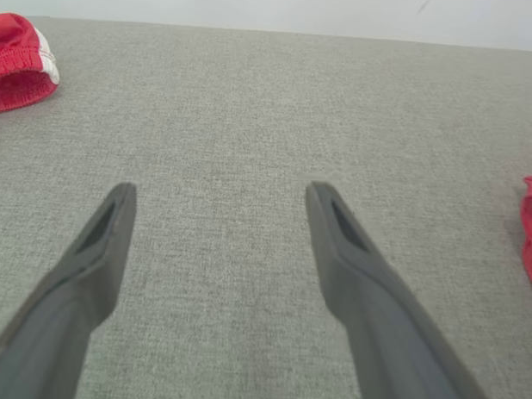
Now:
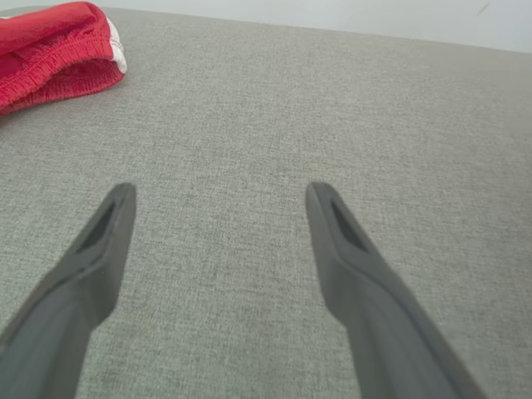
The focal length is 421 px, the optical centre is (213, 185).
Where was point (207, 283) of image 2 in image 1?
[137, 292]
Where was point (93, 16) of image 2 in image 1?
[20, 28]
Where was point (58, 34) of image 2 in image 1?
out of view
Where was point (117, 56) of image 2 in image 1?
[48, 67]
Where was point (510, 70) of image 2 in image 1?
[443, 63]
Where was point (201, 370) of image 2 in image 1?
[128, 381]
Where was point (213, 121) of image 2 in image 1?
[148, 128]
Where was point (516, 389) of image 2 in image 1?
hidden
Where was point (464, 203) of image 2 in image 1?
[392, 196]
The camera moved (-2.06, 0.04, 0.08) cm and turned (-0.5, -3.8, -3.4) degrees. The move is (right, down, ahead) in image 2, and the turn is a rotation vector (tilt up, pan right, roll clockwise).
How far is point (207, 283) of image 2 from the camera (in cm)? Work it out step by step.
Match in image 1: (137, 292)
Lens distortion: small
Corrected for the turn = (137, 292) rotated by (0.5, 3.8, 3.4) degrees = (160, 283)
Shift in x = 160 - 207 = -47 px
Pixels from centre = 160 - 213 = -53 px
Depth = (focal length * move right - pixels from centre * move ahead) / shift = (421 * (-2.06) - (-53) * 0.08) / (-47) = (-867.26 - (-4.24)) / (-47) = -863.02 / (-47) = 18.4 cm
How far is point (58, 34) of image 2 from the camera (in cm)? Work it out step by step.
Match in image 1: out of view, so can't triangulate
Estimated depth ~ 26.0 cm
